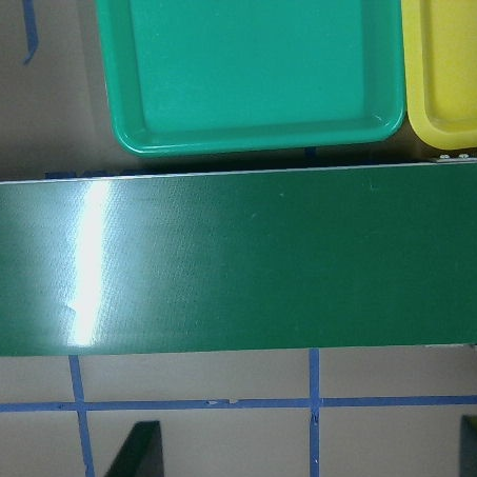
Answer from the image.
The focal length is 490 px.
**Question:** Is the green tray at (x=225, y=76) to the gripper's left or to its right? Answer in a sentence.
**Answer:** To reach the green tray at (x=225, y=76), the hand has to go left.

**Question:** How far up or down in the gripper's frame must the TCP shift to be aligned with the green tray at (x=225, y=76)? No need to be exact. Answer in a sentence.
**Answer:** The up/down offset of the green tray at (x=225, y=76) from the tool axis, in the gripper's frame, is 18 cm up.

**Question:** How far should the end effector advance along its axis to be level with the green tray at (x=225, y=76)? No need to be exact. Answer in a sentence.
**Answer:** The along-axis distance from the fingertips to the green tray at (x=225, y=76) works out to 29 cm.

